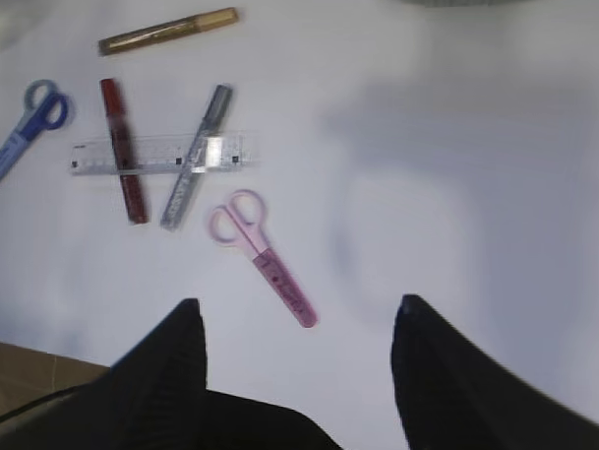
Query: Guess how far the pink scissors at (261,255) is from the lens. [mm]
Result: 388 mm or so.
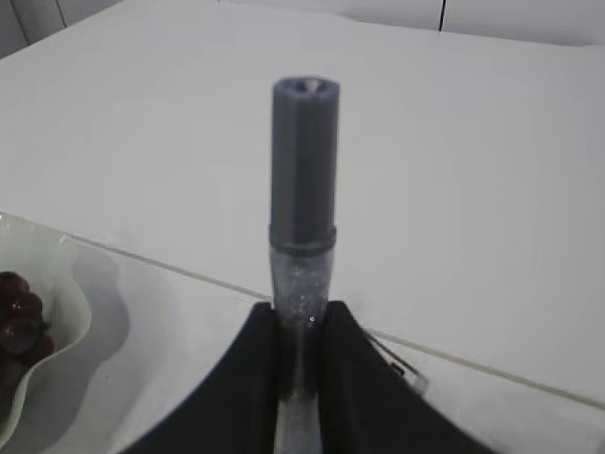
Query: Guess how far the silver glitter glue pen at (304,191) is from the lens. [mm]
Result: 88 mm or so.
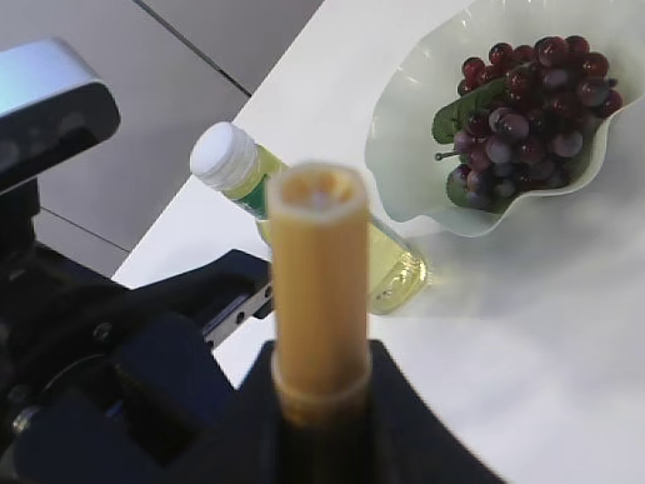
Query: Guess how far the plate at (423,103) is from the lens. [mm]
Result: 545 mm or so.
